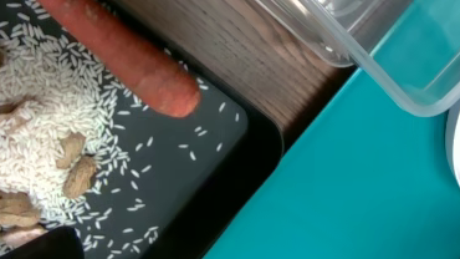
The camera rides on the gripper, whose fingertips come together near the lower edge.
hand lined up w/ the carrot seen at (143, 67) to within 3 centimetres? nope
